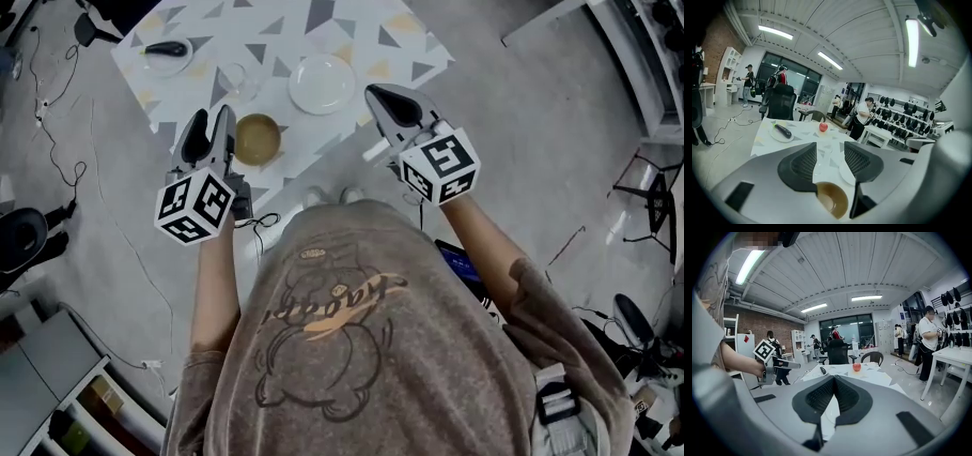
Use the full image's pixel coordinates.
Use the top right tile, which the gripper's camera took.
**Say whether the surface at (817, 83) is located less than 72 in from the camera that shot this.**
No.

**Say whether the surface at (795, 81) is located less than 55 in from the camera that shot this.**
No.

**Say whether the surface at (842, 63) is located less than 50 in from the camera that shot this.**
No.

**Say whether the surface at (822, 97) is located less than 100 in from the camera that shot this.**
No.

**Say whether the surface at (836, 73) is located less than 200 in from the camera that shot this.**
Yes.

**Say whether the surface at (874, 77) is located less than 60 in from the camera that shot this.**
No.

